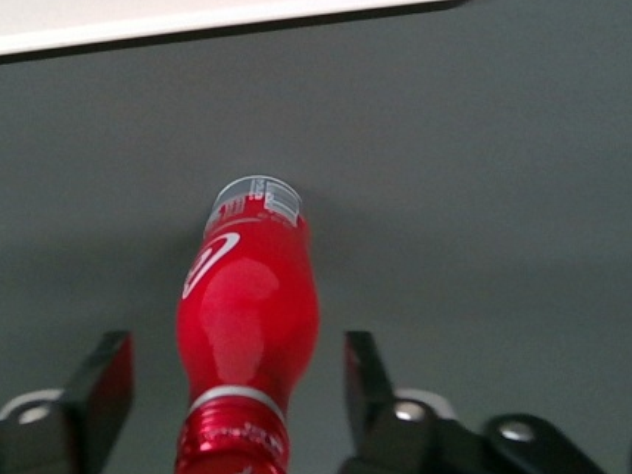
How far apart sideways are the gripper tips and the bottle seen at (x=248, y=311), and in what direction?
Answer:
4 mm right
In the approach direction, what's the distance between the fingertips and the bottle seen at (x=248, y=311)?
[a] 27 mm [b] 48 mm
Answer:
[a]
